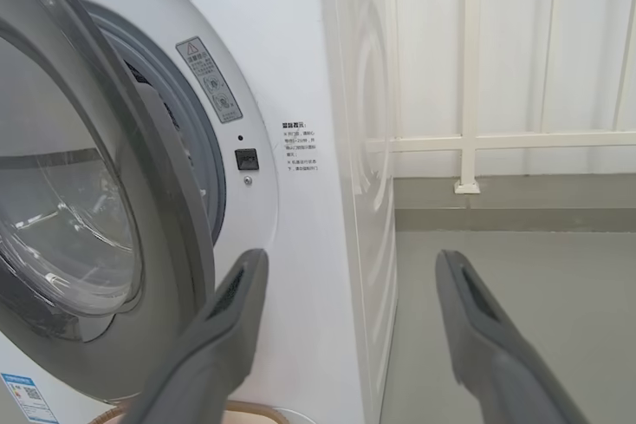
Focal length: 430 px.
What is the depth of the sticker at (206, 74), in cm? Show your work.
Actual size ≈ 8.3 cm
Edges: (186, 40), (234, 119)
Apparent size = √((234 - 186)² + (119 - 40)²) = 92 px
Depth = focal length · actual size / apparent size = 430 · 8.3 / 92 = 38.8 cm
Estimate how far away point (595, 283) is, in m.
0.912
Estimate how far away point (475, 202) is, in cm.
120.2
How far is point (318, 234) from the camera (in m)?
0.421
